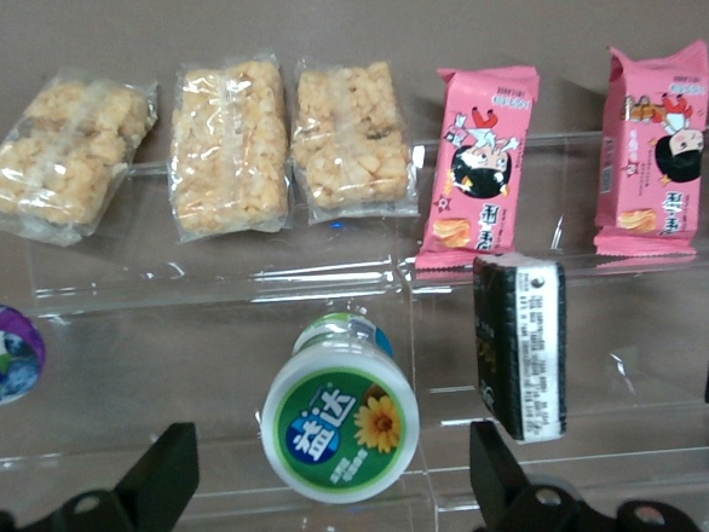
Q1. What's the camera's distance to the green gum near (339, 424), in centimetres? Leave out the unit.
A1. 15.8

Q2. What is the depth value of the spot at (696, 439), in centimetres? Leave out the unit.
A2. 32.8

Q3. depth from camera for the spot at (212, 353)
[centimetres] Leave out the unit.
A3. 32.7

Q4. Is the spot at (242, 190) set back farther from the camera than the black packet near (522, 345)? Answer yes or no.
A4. Yes.

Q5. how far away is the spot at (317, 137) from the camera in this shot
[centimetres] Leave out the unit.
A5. 28.0

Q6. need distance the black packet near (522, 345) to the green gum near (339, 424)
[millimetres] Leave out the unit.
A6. 81

